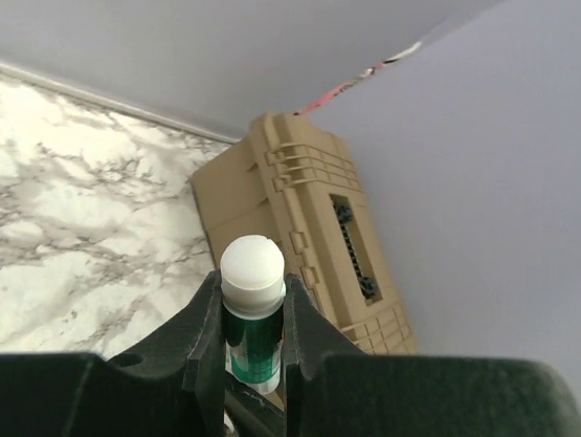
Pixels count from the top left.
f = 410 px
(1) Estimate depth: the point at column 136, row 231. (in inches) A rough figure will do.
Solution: 22 inches
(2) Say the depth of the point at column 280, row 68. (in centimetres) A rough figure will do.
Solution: 71 centimetres
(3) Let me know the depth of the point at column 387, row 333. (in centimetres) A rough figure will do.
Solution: 60 centimetres
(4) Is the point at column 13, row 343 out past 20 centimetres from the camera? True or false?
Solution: true
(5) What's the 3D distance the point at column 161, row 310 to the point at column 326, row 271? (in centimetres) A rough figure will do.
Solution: 23 centimetres
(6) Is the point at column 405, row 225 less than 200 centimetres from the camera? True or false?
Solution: true
